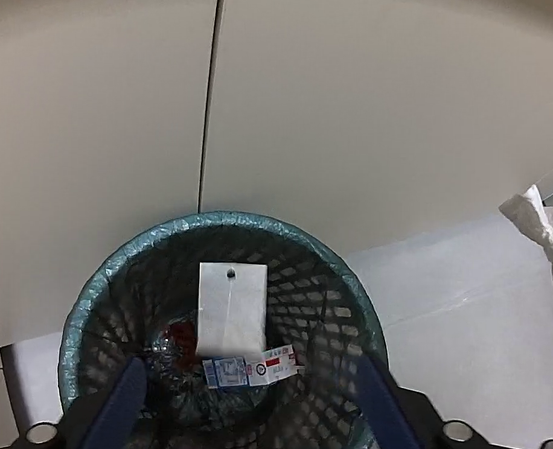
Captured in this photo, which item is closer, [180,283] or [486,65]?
[486,65]

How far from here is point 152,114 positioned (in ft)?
0.614

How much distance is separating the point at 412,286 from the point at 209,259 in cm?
71.4

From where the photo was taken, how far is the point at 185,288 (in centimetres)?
42.4

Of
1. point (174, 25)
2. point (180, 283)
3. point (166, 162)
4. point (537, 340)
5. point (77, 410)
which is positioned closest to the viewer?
point (77, 410)

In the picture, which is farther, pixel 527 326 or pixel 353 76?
pixel 527 326

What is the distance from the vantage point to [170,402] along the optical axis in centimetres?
44.7

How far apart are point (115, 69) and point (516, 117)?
14.64 inches

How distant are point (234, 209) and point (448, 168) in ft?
0.863

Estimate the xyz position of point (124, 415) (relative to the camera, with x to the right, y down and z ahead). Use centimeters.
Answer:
(-4.1, 5.2, 8.6)

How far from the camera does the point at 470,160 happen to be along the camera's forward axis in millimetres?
411

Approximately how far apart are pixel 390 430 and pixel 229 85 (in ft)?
0.572

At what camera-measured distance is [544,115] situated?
0.334 m

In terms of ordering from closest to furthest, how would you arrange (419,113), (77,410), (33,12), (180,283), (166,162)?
(77,410) → (33,12) → (166,162) → (419,113) → (180,283)

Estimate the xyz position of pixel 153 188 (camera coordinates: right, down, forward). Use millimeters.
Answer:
(-89, -28, 260)

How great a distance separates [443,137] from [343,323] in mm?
206

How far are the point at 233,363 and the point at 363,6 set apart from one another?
1.313 ft

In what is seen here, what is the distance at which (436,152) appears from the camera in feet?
1.172

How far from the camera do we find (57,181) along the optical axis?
204mm

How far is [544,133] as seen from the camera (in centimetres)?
38.6

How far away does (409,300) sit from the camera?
36.04 inches

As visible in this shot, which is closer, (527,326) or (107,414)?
(107,414)

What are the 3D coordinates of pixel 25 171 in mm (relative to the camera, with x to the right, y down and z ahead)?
(-145, -36, 180)
